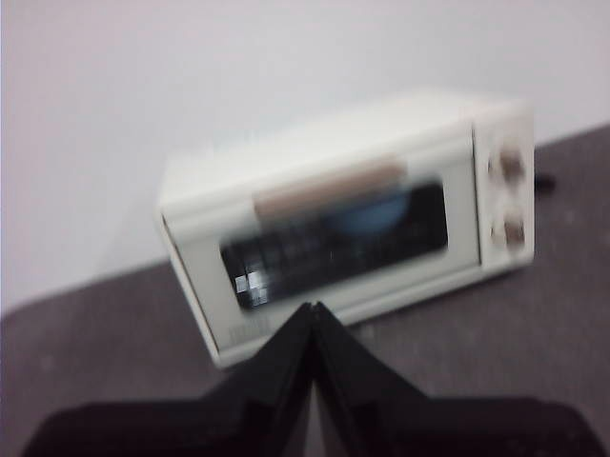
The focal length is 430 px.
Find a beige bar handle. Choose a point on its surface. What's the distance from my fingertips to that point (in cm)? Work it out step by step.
Where the fingertips would meet: pixel (312, 316), depth ~ 13.3 cm
Beige bar handle: pixel (301, 195), depth ~ 38.3 cm
Ahead = object depth - fingertip depth = 38.3 - 13.3 = 25.0 cm
Right of the fingertips ~ -0.9 cm
Down from the fingertips ~ -5.7 cm
Distance = sqrt(ahead**2 + right**2 + down**2) = sqrt(25.0**2 + (-0.9)**2 + (-5.7)**2) = 25.7 cm
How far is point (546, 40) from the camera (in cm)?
80.2
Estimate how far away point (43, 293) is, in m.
0.773
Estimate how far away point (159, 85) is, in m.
0.687
